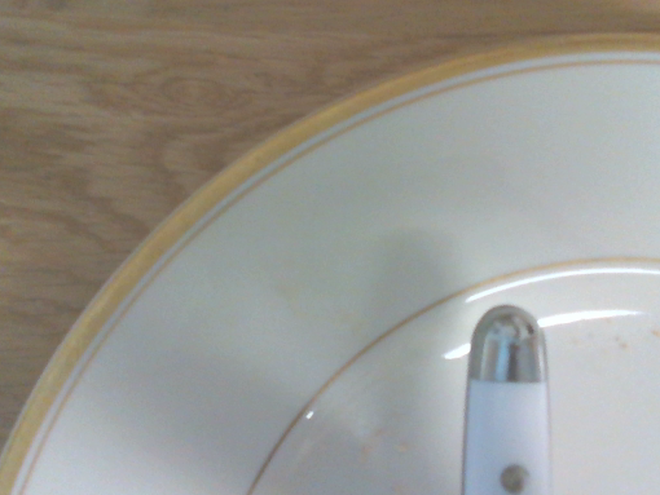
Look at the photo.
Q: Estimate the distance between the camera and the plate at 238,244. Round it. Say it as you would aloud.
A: fifteen centimetres
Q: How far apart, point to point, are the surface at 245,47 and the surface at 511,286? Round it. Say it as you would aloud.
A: eight centimetres
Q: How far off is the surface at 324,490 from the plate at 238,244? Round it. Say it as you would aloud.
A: five centimetres
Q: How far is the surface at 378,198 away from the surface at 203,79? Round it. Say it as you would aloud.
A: five centimetres
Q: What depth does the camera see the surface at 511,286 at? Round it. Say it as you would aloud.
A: sixteen centimetres
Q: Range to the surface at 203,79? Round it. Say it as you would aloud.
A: seventeen centimetres
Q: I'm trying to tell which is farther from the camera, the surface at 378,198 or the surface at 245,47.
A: the surface at 245,47
